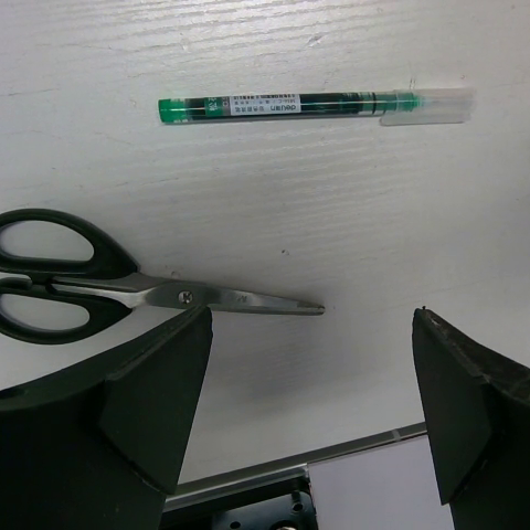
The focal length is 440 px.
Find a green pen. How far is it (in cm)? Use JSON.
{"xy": [447, 105], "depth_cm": 20.6}
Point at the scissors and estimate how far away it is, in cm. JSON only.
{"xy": [106, 284], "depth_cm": 19.9}
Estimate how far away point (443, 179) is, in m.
0.221
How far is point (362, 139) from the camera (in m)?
0.205
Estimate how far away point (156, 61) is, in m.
0.176
